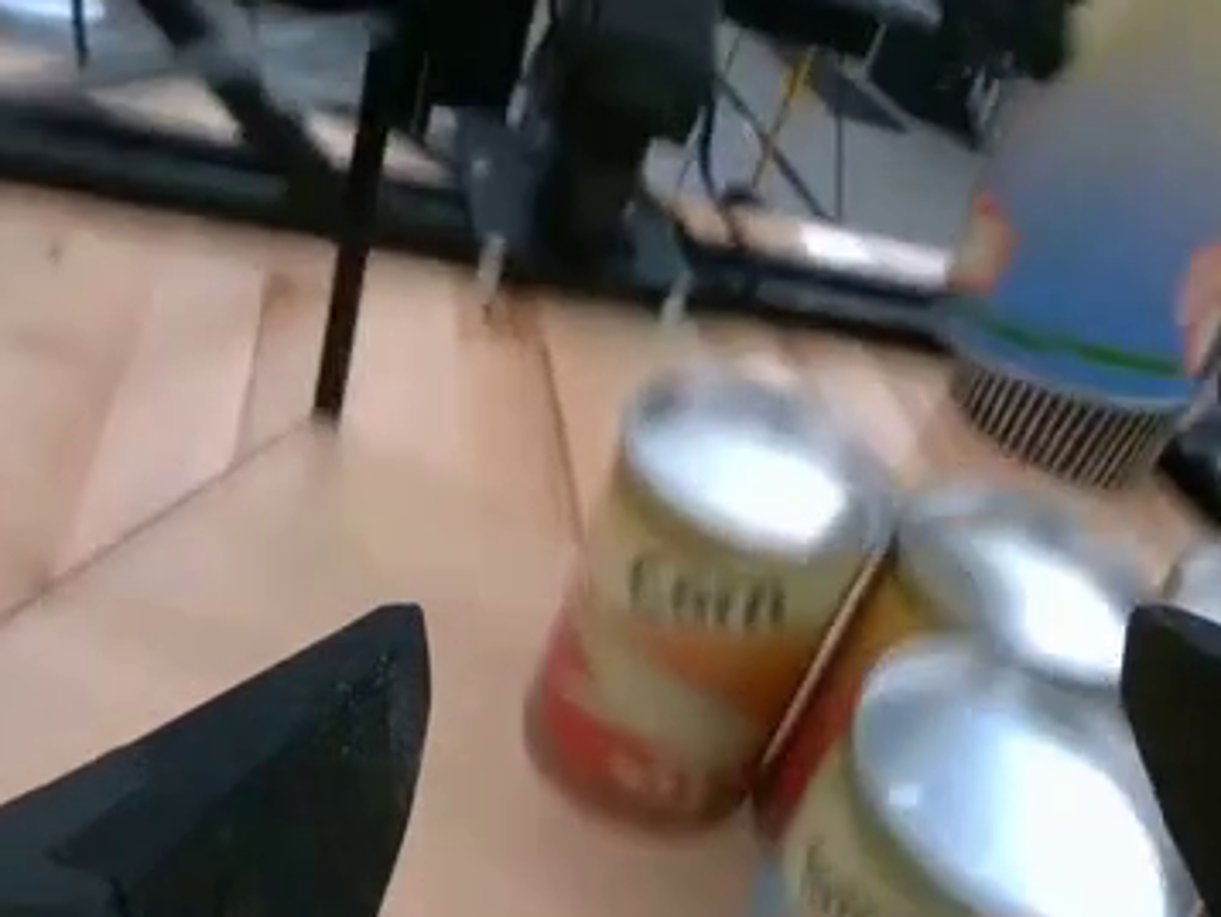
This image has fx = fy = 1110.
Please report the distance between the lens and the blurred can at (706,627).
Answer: 24.5cm.
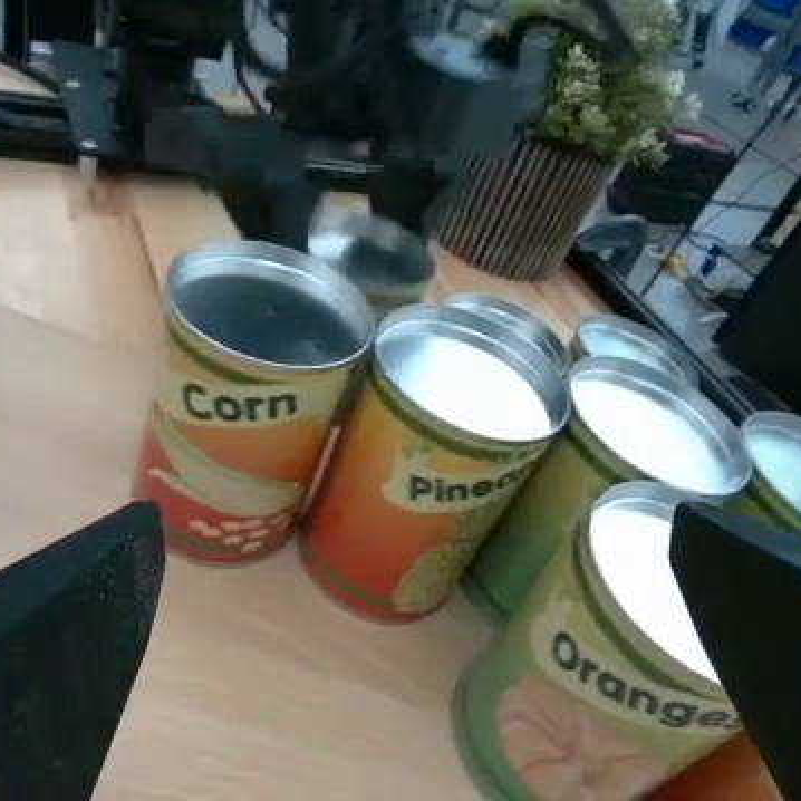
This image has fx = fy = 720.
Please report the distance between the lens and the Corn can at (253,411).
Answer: 21.9cm.
